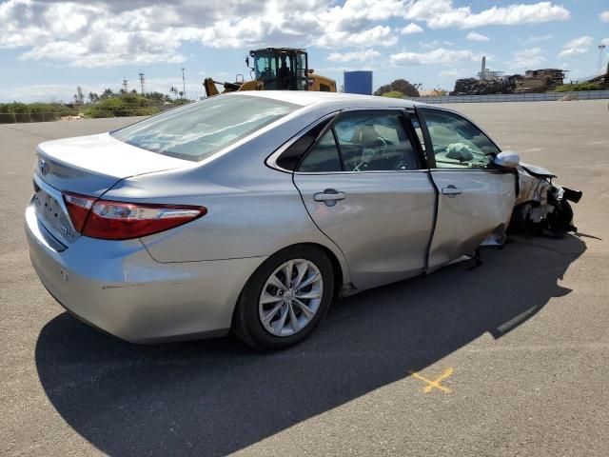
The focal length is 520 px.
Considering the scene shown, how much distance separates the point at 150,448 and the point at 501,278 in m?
3.36

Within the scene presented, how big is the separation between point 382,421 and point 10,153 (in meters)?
15.0

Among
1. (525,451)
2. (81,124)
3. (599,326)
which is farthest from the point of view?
(81,124)

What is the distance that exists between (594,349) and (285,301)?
80.7 inches

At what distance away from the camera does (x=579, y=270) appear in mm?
4801

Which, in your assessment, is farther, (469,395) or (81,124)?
(81,124)

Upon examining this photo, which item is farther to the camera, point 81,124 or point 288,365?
point 81,124

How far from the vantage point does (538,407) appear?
9.12 ft

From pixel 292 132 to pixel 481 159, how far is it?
2169mm

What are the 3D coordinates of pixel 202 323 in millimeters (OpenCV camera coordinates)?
(-569, 526, 2873)

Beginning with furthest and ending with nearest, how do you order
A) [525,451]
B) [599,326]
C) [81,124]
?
[81,124] → [599,326] → [525,451]

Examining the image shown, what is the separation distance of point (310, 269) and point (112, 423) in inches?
55.7

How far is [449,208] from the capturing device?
404 cm

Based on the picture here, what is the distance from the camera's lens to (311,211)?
3137 mm

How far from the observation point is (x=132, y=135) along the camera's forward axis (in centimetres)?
372

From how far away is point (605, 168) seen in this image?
1012cm

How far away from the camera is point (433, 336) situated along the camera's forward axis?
3547 millimetres

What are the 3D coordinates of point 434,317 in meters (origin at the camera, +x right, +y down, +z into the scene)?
(0.96, 0.66, 3.83)

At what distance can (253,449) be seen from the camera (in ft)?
7.99

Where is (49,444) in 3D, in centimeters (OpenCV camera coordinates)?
(-120, 101, 243)

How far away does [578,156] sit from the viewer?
11.9m

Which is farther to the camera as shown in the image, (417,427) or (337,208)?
(337,208)

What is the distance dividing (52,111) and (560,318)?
5476cm
